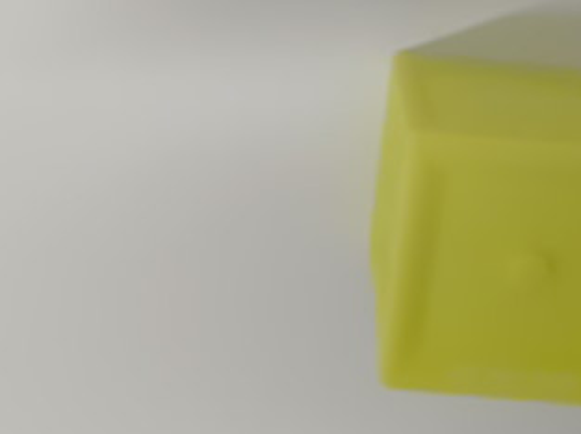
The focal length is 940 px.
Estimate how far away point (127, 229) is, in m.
0.231
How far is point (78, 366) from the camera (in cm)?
24.3
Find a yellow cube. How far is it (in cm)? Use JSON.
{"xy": [539, 195], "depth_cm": 16.8}
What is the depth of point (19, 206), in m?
0.230
